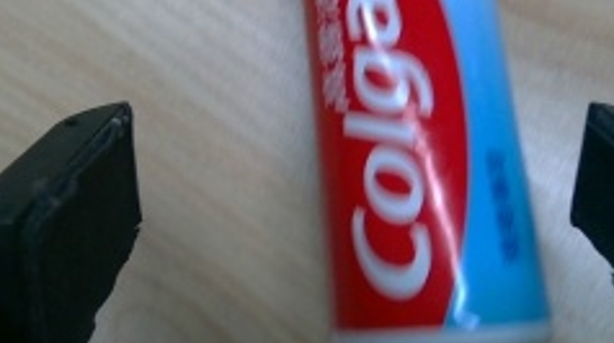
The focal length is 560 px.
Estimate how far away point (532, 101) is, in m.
0.128
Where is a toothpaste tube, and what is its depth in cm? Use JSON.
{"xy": [442, 313], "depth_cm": 8.9}
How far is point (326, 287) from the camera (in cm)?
12.1
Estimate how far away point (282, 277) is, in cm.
12.2
